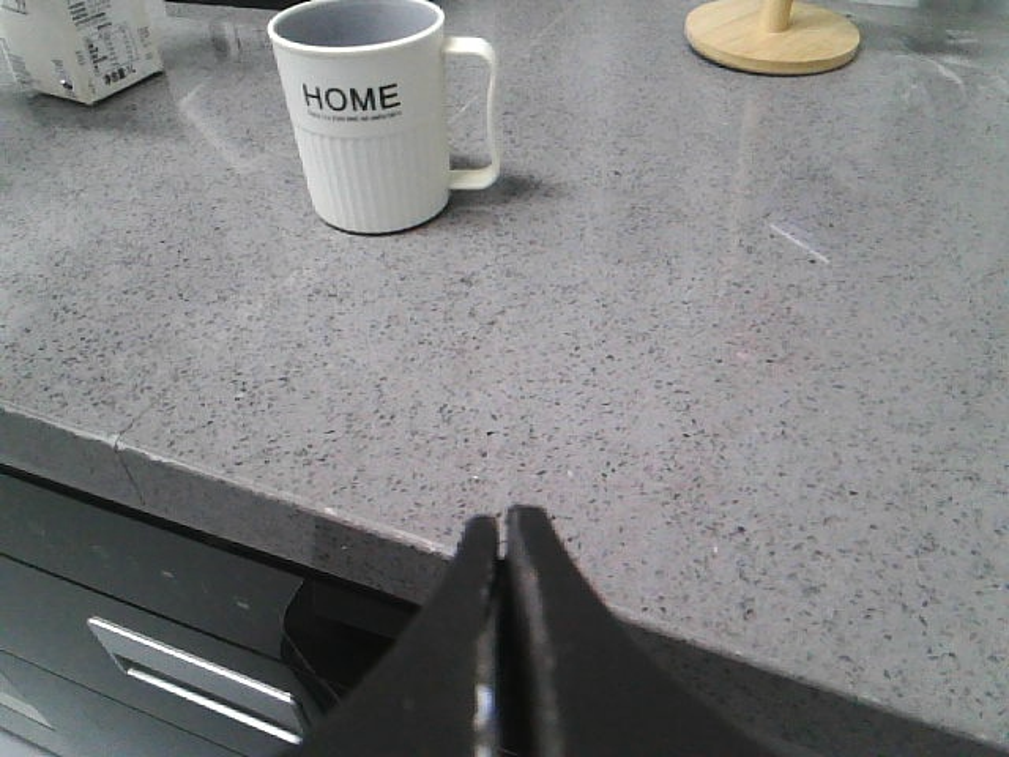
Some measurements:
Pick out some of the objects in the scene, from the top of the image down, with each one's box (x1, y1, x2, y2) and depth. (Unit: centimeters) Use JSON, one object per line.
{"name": "white mug", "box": [268, 0, 500, 233], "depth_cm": 33.3}
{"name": "white carton", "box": [0, 0, 162, 104], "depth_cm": 51.0}
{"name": "round wooden stand", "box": [684, 0, 859, 76], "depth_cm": 54.0}

